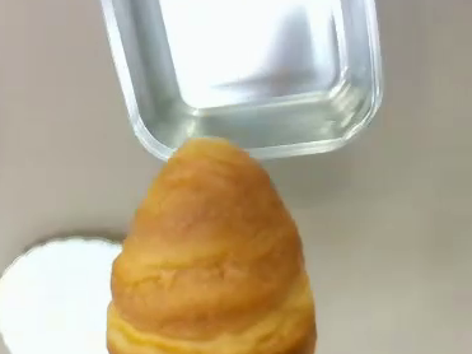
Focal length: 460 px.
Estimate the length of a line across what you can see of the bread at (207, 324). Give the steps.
True size ≈ 4.9 cm
Opposite edges: (107, 324), (314, 324)
Size in the image = 314 − 107 = 207 px
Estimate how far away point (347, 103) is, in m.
0.231
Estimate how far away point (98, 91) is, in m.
0.286
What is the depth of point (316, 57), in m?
0.249
